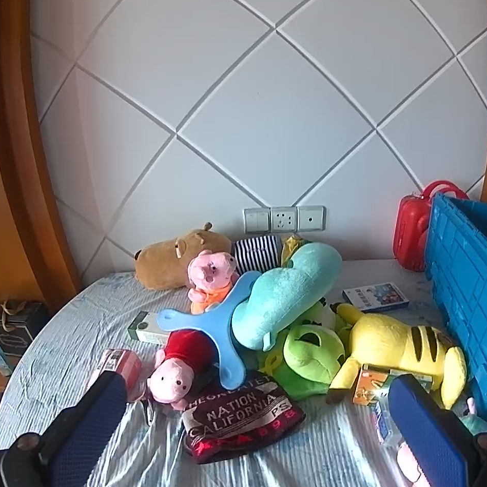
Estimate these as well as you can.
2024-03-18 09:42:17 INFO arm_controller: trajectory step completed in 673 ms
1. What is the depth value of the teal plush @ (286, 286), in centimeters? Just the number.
54.5
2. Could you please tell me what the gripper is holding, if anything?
The gripper does not appear to be holding anything.
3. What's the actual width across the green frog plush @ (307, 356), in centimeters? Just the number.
11.8
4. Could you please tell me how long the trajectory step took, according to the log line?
The trajectory step took 673 ms.
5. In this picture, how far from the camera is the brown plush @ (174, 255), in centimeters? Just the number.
89.0
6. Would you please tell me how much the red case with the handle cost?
Sorry, the photo can't tell me.
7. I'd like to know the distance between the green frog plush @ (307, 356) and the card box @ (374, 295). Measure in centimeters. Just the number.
36.1
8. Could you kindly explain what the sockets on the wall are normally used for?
They are normally used to plug in electrical devices and supply them with power.
